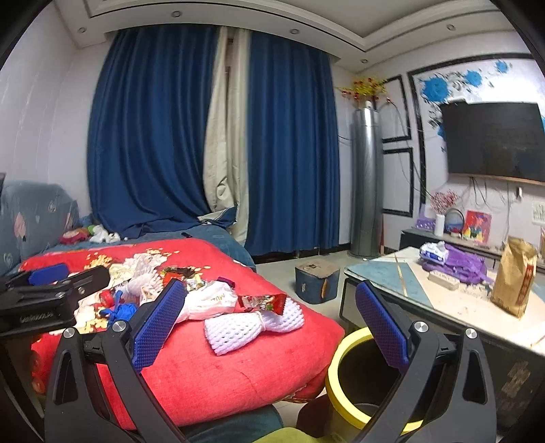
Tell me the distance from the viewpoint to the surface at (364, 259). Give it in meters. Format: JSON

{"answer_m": 2.240}

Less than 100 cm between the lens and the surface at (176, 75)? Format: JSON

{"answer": false}

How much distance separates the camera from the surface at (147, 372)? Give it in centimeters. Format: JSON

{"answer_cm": 17.2}

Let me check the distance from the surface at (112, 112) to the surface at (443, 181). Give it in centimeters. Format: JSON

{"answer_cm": 327.7}

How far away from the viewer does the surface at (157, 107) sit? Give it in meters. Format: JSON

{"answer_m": 1.501}

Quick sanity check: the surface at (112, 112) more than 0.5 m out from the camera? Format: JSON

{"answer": true}

